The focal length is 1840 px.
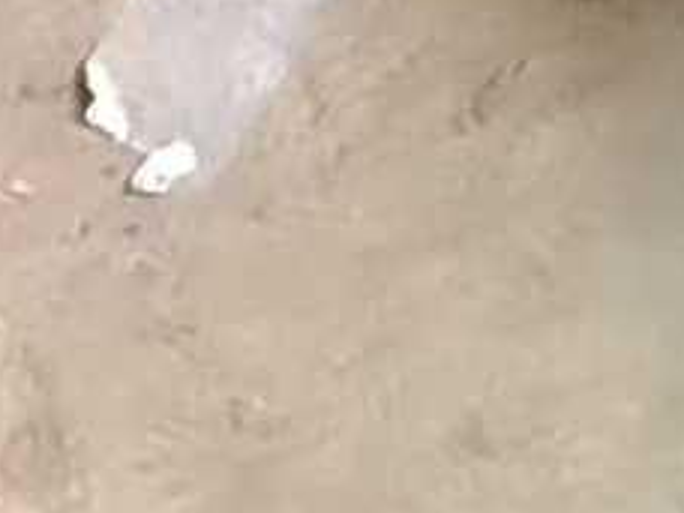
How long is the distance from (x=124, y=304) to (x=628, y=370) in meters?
0.141

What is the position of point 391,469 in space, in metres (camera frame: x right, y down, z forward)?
(0.014, 0.059, 0.515)

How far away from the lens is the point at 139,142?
506 millimetres

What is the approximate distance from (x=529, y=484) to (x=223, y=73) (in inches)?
5.56

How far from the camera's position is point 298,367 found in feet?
1.684

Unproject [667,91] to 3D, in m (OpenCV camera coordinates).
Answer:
(0.088, -0.045, 0.495)

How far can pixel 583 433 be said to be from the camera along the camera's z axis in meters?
0.508

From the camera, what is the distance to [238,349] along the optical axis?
20.21 inches

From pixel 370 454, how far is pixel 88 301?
0.292 ft

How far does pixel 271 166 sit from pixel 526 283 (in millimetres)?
77

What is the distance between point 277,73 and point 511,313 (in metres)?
0.092

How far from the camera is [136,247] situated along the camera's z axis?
51.0 centimetres

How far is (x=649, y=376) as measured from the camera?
50.7cm

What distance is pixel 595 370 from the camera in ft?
1.664

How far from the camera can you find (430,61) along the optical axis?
500 millimetres

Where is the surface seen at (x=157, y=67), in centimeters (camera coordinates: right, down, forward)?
(-5.0, -5.2, 50.3)

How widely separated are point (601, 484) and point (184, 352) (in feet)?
0.396

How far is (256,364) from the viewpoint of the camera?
0.514 m
